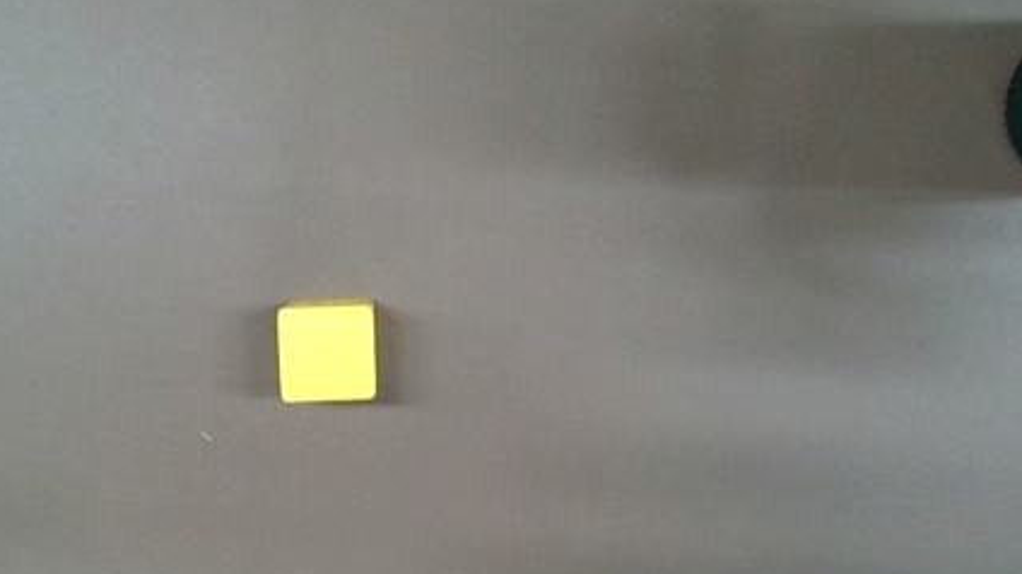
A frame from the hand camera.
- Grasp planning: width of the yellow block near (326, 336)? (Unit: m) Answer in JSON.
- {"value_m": 0.049}
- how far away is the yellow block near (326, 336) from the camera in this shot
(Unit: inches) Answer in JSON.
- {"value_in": 19.1}
